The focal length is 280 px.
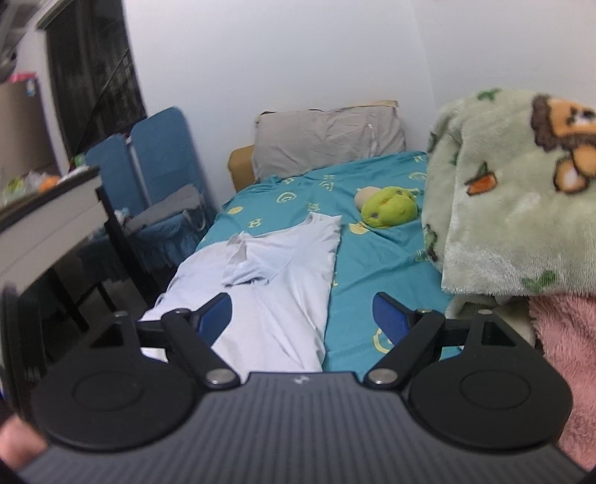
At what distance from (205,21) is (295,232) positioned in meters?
1.316

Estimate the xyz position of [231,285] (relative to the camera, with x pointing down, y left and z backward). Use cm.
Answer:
(11.6, 15.3, -57.8)

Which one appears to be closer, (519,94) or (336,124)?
(519,94)

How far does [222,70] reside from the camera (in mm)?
1243

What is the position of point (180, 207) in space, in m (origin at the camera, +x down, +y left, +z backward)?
(-0.117, 0.585, -1.231)

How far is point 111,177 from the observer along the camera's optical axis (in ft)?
4.657

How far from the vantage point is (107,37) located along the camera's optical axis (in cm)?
119.0

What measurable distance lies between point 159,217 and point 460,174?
1219 mm

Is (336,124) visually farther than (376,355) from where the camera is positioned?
Yes

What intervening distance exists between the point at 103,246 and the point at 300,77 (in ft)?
4.360

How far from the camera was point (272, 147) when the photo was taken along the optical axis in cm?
123.5

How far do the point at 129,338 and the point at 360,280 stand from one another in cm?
45.2

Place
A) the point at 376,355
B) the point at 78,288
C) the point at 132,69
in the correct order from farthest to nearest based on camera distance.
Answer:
the point at 78,288
the point at 132,69
the point at 376,355

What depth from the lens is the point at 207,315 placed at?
0.323 ft

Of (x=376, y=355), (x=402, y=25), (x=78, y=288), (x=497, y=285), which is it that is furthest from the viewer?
(x=78, y=288)

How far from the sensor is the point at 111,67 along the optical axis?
128.6 cm

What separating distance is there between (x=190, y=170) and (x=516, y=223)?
152.7 centimetres

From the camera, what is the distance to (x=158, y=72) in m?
1.245

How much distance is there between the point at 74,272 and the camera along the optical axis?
140.3 centimetres

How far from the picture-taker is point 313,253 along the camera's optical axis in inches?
23.04

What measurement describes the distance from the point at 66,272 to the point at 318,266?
177.4 centimetres

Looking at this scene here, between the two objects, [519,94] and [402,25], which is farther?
[402,25]

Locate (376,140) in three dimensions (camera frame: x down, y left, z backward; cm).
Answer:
(-39.4, -31.9, -112.5)
